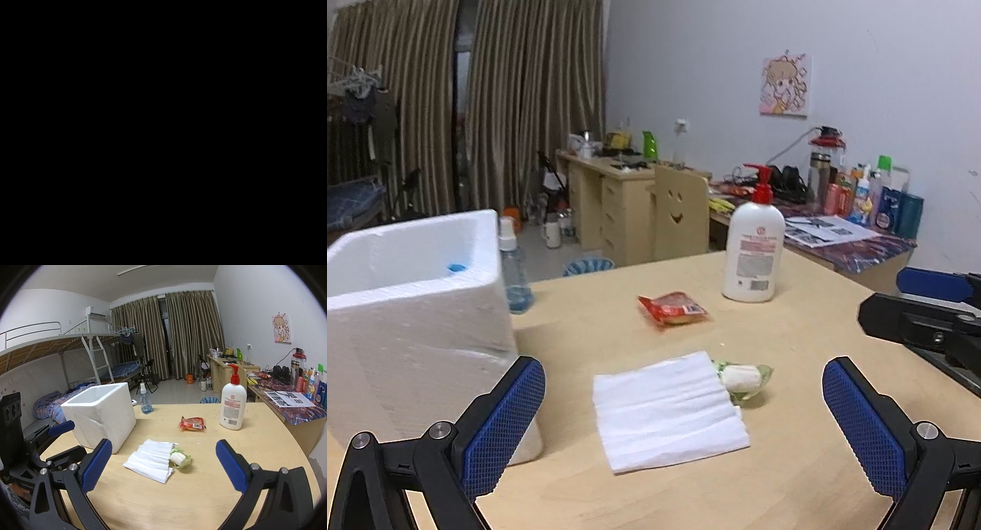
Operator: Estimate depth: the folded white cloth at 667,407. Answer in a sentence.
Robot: I'd say 26.1 cm.
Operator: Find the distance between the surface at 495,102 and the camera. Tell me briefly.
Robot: Roughly 279.3 cm.
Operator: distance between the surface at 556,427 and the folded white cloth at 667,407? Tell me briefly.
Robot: Around 10.0 cm, point to point.
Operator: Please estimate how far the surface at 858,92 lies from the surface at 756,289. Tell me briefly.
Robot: approx 105.5 cm
